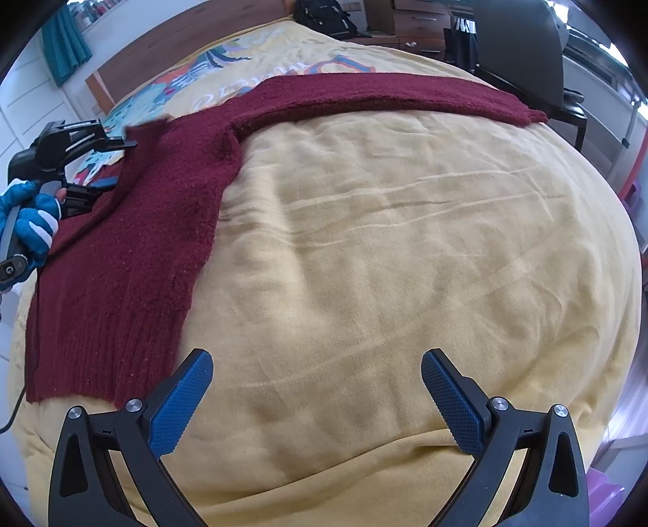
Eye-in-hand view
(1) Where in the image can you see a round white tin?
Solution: Not in view.
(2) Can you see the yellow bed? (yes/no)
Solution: Yes.
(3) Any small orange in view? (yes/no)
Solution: No.
